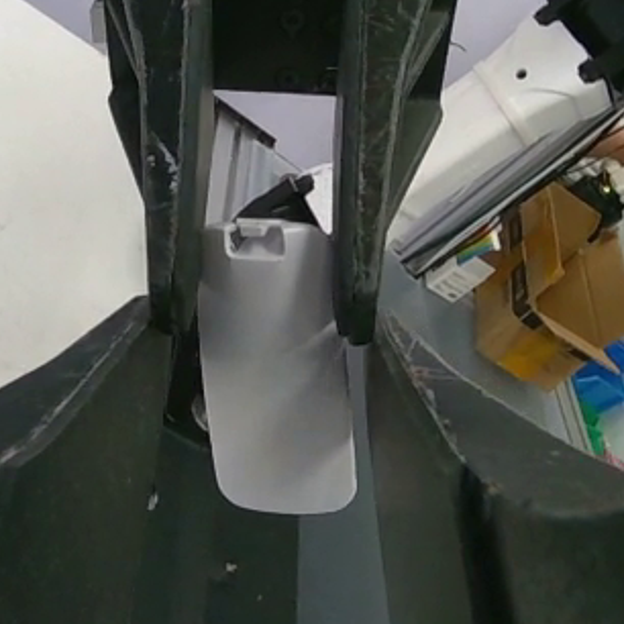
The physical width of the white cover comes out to 2.7 centimeters.
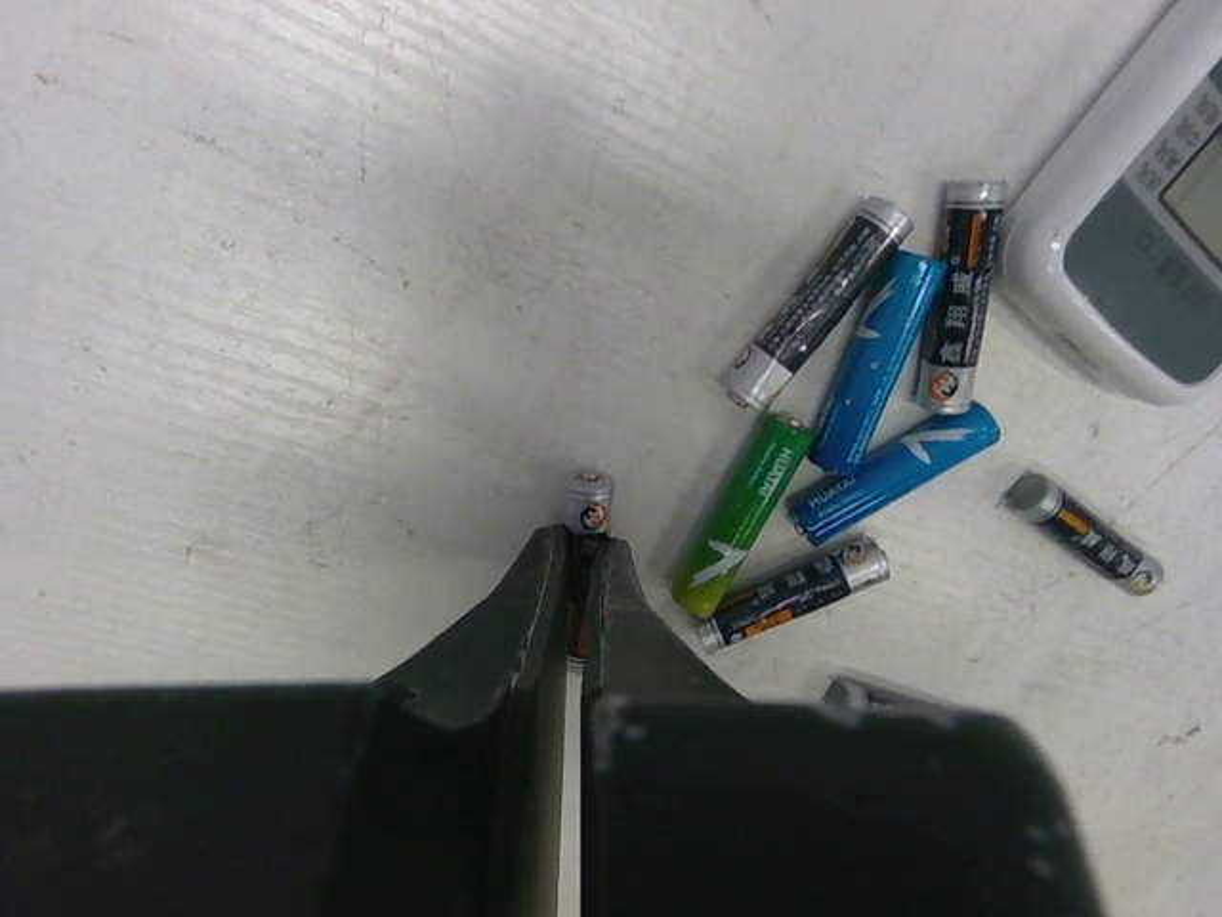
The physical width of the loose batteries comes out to 1.1 centimeters.
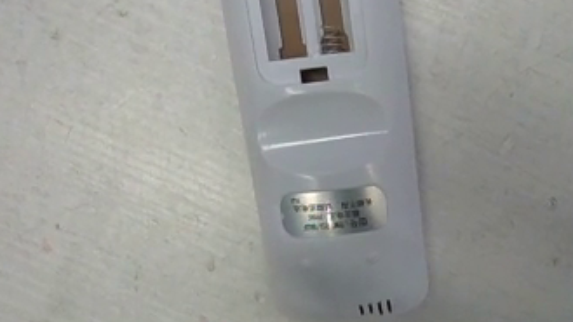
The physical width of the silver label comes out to 1.1 centimeters.
